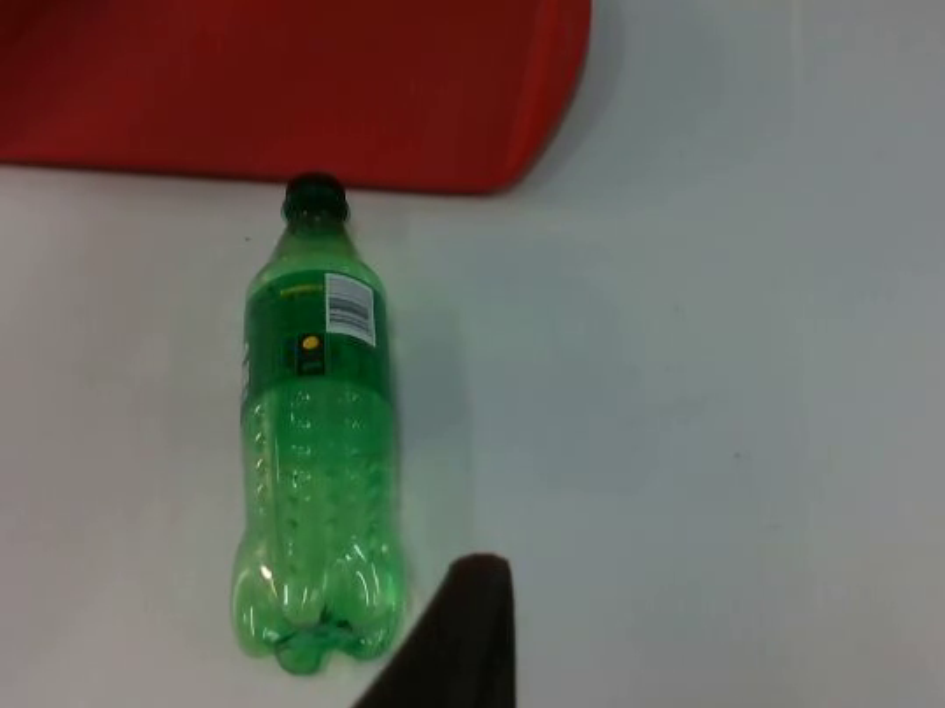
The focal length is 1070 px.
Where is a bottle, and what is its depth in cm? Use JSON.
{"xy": [316, 430], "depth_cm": 40.9}
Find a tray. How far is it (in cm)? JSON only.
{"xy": [281, 42], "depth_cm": 66.2}
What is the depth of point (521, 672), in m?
0.404
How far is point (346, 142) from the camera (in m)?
0.599
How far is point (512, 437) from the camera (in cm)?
47.4
